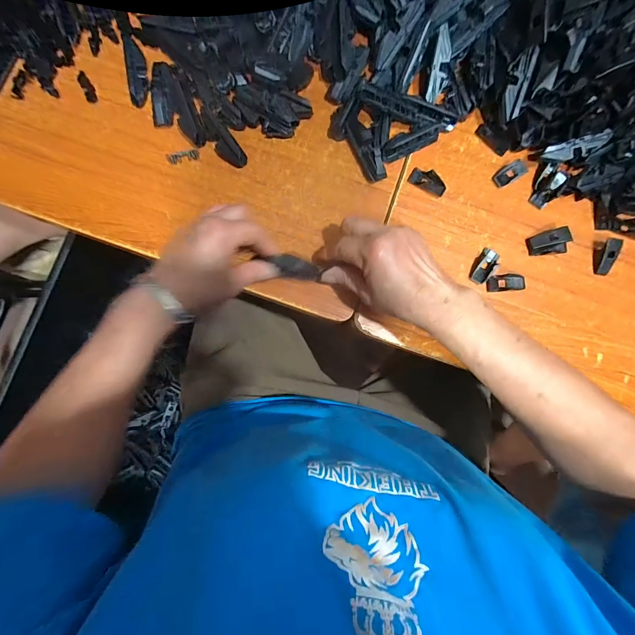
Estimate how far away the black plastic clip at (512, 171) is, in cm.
38.5
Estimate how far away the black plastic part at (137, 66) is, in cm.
36.9
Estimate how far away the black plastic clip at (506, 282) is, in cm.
37.0
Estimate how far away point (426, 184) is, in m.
0.376
